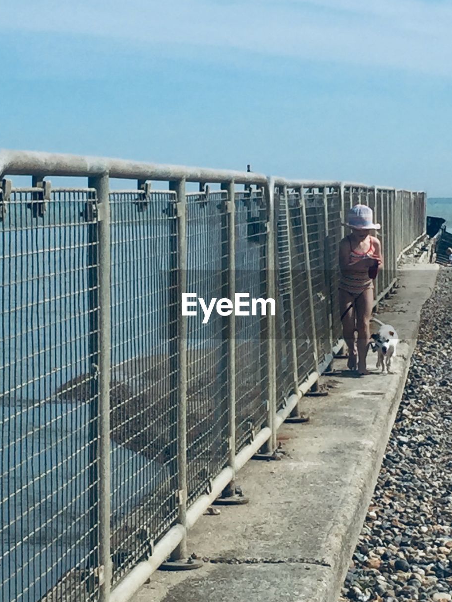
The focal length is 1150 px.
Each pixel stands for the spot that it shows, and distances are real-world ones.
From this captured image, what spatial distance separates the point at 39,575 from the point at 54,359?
74 centimetres

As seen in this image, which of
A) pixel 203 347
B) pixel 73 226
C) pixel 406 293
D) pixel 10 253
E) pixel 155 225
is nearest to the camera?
pixel 10 253

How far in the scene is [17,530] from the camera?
3.61m

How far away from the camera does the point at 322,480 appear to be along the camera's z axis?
7.30 metres

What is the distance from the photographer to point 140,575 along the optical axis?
4.94 m

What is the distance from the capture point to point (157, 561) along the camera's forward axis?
5189 mm

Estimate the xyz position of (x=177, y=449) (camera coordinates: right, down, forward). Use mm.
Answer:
(-235, 718, 5550)

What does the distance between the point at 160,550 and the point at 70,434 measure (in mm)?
1452

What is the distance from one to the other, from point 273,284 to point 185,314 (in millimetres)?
2471

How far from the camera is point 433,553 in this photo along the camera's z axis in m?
7.19

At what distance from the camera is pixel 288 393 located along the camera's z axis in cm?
896

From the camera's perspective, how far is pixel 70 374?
392 centimetres

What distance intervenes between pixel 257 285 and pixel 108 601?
3358 millimetres

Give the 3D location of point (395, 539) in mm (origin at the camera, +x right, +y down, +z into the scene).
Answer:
(1103, 1550, 7445)

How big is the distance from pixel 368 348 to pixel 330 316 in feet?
4.05

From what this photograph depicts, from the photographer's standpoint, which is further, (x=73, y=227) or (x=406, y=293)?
(x=406, y=293)

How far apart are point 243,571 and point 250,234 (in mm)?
2424

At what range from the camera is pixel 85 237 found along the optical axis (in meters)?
4.04

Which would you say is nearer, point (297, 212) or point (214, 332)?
point (214, 332)

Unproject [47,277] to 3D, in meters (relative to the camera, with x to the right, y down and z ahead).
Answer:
(-0.56, -0.07, 3.60)

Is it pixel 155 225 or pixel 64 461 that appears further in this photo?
pixel 155 225

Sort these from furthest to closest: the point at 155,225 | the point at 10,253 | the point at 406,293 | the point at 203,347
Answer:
the point at 406,293
the point at 203,347
the point at 155,225
the point at 10,253

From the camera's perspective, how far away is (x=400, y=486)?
890 centimetres
